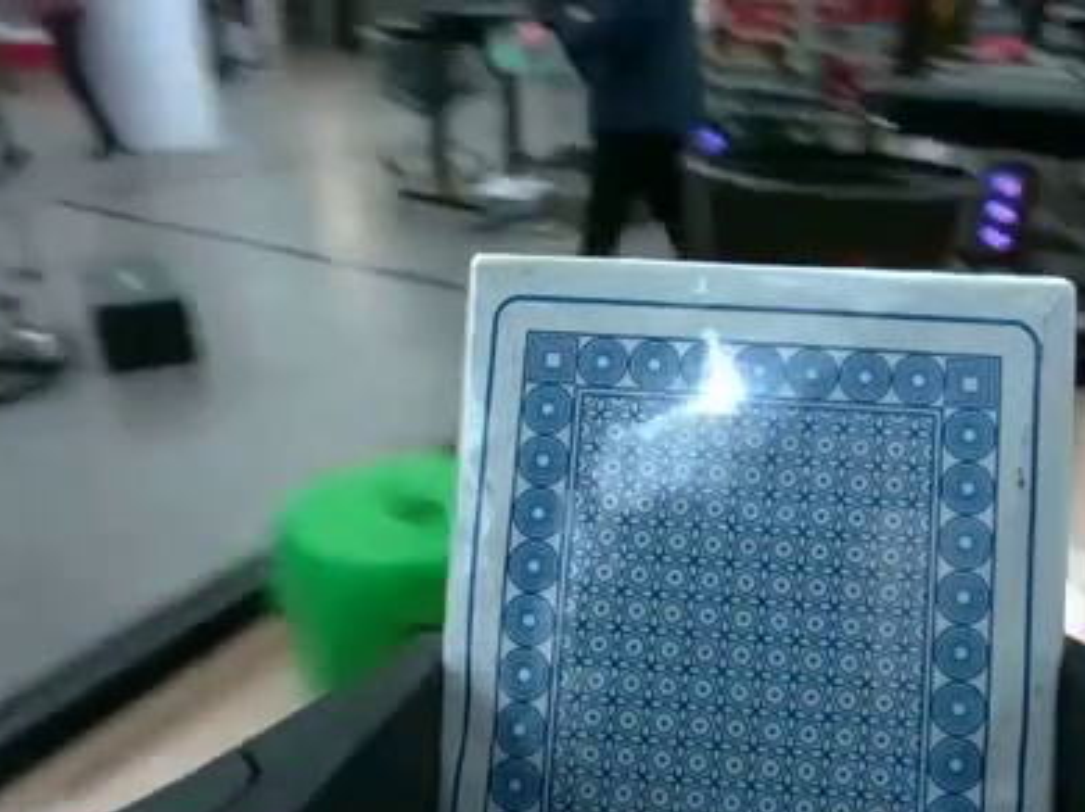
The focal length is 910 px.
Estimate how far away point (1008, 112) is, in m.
1.024
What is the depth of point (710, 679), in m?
0.090
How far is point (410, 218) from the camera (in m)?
4.286
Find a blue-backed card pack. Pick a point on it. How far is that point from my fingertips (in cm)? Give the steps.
Where the fingertips would meet: pixel (734, 666), depth: about 11.0 cm
Blue-backed card pack: pixel (763, 551), depth: about 9.1 cm
Ahead = object depth - fingertip depth = 9.1 - 11.0 = -1.9 cm
Right of the fingertips: about 0.1 cm
Down from the fingertips: about -1.5 cm
Total distance = sqrt(ahead^2 + right^2 + down^2) = sqrt((-1.9)^2 + 0.1^2 + (-1.5)^2) = 2.4 cm
